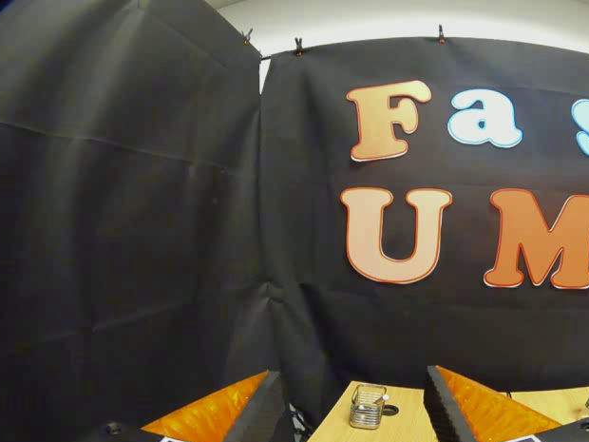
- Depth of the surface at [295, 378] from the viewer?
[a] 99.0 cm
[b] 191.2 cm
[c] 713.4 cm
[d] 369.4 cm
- [a]
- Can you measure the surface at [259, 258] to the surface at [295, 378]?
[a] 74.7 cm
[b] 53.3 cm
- [b]
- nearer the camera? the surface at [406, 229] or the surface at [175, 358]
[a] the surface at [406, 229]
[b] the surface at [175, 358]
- [b]
